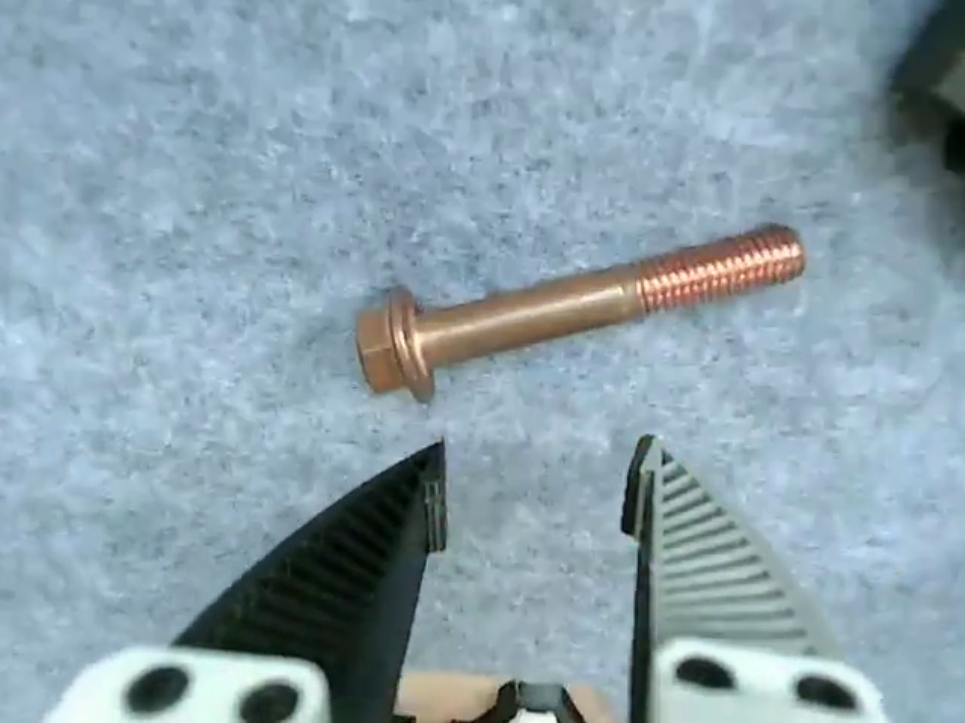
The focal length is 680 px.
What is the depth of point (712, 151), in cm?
10.4
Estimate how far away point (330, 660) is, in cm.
8.0
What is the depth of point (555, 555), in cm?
15.1
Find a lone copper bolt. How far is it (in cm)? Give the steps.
Pixel: (581, 306)
Edges: (358, 353), (788, 280)
Apparent span = sqrt((788 - 358)^2 + (353 - 280)^2) = 436 px
Physical span ≈ 7.2 cm
Depth = focal length * physical span / apparent span = 680 * 7.2 / 436 = 11.2 cm
